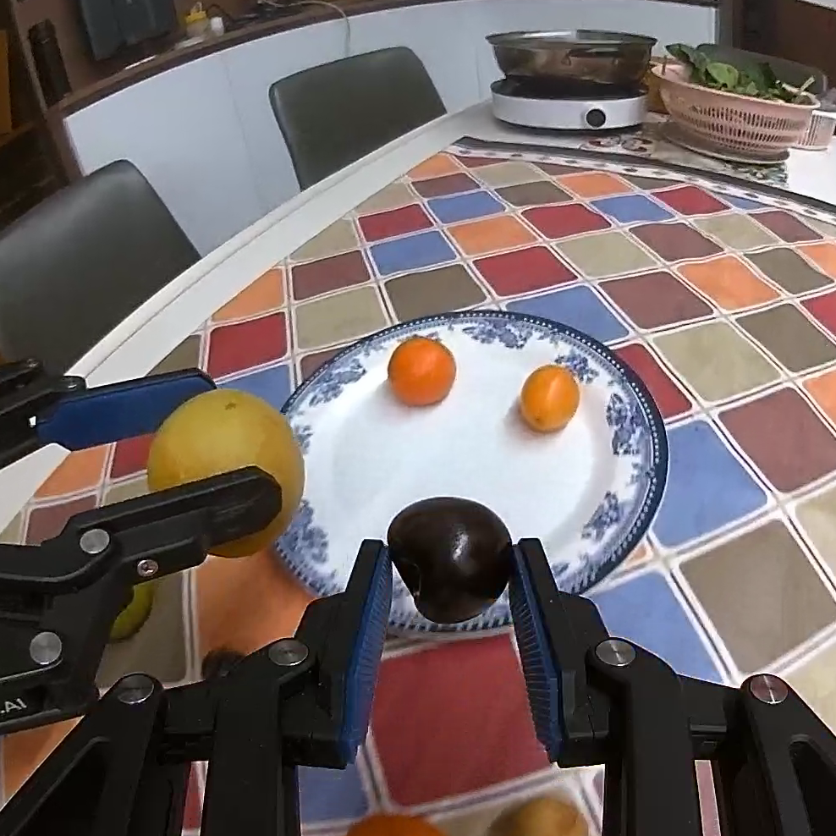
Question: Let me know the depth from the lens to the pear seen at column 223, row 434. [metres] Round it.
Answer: Somewhere near 0.13 m.

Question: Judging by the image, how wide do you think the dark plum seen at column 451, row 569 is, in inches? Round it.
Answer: 1 in, roughly.

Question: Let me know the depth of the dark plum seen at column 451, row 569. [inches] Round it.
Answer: Around 4 in.

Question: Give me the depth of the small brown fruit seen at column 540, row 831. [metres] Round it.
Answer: The small brown fruit seen at column 540, row 831 sits about 0.13 m away.

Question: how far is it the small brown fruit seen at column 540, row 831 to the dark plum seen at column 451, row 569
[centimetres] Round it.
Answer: About 11 cm apart.

